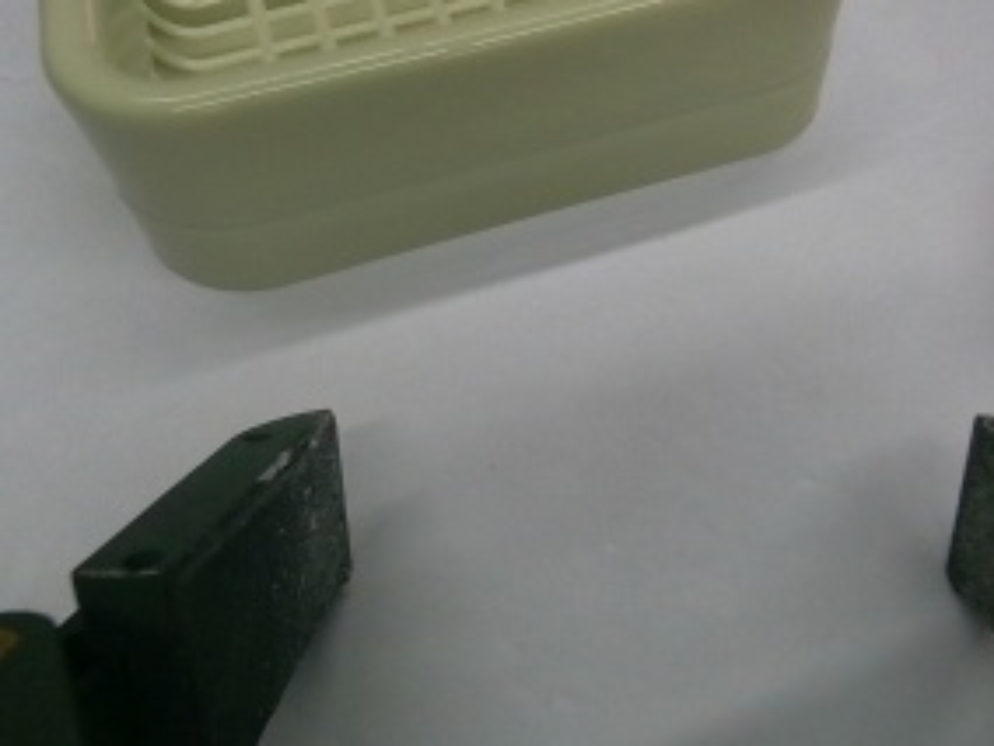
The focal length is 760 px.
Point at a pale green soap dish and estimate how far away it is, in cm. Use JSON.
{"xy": [330, 127], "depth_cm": 10.3}
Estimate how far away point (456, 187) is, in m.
0.118
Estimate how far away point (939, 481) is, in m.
0.106
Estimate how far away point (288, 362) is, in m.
0.116
